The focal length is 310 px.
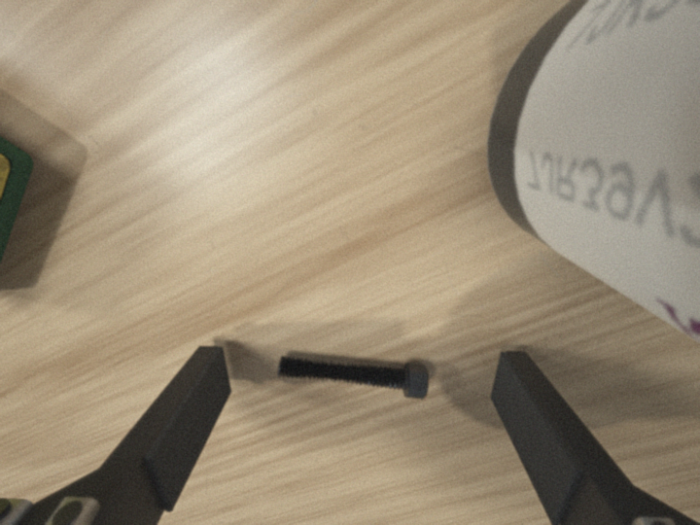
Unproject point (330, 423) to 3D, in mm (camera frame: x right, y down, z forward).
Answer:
(-9, 69, 134)

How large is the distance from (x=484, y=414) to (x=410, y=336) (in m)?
0.05

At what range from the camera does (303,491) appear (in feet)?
0.50

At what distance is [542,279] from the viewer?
104 millimetres

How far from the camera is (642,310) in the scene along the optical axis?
0.11 meters

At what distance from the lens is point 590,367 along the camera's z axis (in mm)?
118

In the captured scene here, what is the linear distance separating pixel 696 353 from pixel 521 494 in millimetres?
96

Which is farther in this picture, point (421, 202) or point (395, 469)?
point (395, 469)

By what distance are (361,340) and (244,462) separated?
3.50 inches

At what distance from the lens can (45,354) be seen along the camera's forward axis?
123 millimetres

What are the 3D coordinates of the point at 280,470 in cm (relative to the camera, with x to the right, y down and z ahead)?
(-3.3, 9.8, 14.7)

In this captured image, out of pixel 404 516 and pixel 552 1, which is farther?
pixel 404 516

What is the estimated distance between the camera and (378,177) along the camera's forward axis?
9.2cm

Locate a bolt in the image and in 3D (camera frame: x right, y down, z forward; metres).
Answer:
(363, 375), at (0.005, 0.041, 0.112)

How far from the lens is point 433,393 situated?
125mm

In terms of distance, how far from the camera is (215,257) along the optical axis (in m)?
0.10

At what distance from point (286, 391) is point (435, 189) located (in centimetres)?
9.7

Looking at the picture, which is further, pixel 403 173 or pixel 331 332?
pixel 331 332
